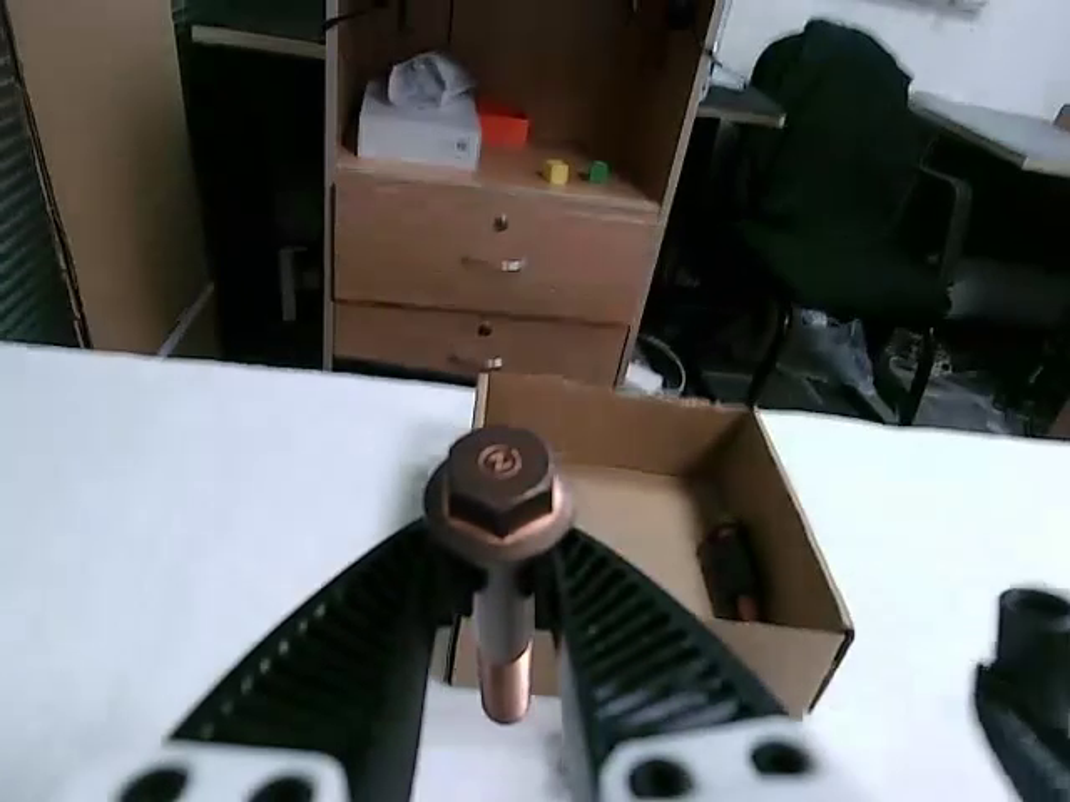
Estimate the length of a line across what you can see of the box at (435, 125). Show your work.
Actual size: about 20.1 cm
Endpoints: (360, 117), (478, 131)
Size in the image = sqrt((478 - 360)^2 + (131 - 117)^2) = 119 px
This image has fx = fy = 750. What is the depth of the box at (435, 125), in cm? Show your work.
Depth = focal length * actual size / size in the image = 750 * 20.1 / 119 = 126.7 cm
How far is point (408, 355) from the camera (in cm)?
138.9
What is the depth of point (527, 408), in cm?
45.5
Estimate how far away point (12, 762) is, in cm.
25.0
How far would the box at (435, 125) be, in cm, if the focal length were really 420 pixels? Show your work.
Depth = focal length * actual size / size in the image = 420 * 20.1 / 119 = 70.9 cm
